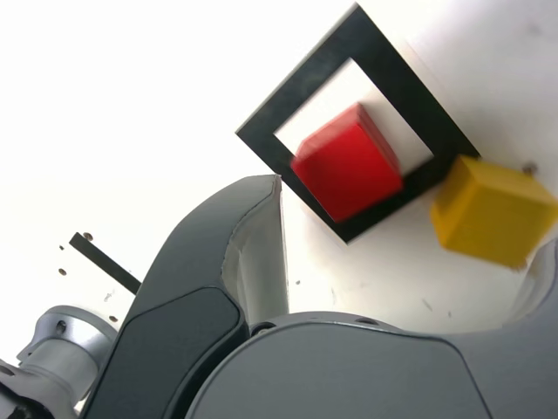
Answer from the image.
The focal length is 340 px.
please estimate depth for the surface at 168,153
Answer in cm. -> 23.1 centimetres.
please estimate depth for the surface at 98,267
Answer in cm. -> 30.6 centimetres.
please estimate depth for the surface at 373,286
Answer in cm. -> 24.9 centimetres.
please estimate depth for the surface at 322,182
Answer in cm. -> 17.3 centimetres.
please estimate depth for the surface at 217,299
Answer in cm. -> 7.2 centimetres.
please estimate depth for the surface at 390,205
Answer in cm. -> 21.5 centimetres.
